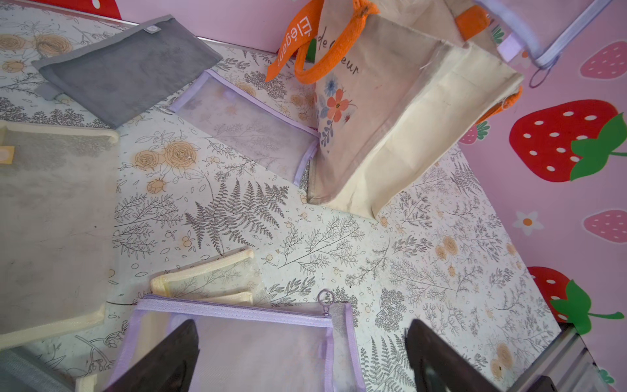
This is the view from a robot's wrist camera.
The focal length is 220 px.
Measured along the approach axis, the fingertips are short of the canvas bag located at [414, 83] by 18 centimeters.
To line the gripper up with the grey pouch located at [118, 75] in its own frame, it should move 28 centimeters left and 10 centimeters up.
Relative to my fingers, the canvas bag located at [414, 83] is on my right.
